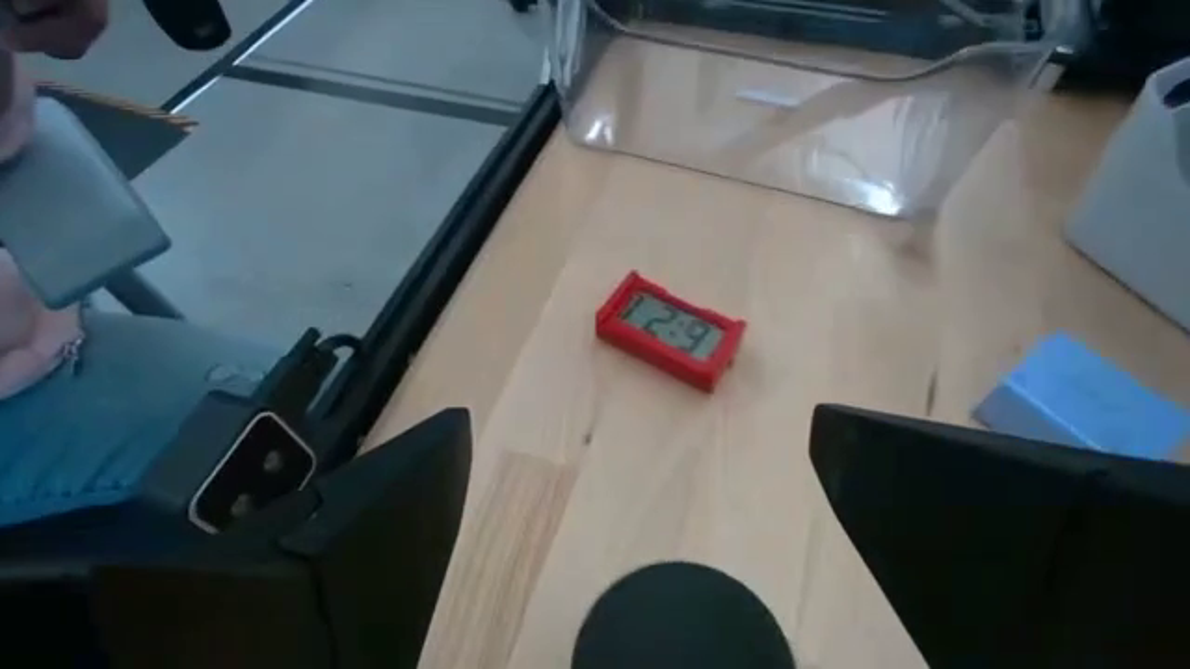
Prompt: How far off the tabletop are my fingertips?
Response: 141 mm.

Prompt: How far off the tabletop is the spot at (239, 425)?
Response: 57 mm.

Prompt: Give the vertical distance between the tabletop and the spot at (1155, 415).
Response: 27 mm.

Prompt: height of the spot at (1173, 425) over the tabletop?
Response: 27 mm.

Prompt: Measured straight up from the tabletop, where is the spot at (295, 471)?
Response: 23 mm.

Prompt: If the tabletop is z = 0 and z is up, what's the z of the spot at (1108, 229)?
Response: 22 mm.

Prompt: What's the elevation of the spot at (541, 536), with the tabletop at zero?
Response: 0 mm.

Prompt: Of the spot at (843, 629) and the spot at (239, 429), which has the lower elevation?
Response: The spot at (843, 629).

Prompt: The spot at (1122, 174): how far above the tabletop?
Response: 47 mm.

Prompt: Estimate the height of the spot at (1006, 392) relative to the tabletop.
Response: 24 mm.

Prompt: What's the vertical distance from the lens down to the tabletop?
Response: 240 mm.

